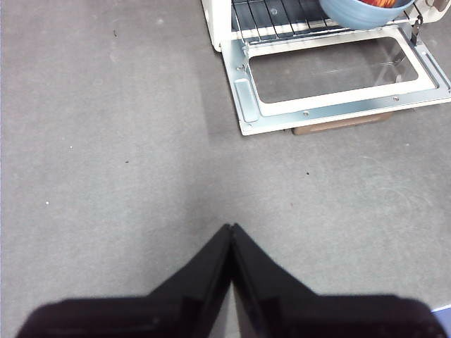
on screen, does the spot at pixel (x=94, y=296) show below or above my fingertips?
The spot at pixel (x=94, y=296) appears below the fingertips in the image.
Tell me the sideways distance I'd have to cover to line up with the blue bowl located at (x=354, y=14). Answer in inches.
About 5.8 in to the right, I think.
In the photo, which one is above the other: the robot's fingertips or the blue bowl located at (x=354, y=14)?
The blue bowl located at (x=354, y=14) appears above the robot's fingertips in the photo.
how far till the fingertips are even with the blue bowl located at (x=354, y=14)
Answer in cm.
That'd be 30.5 cm.
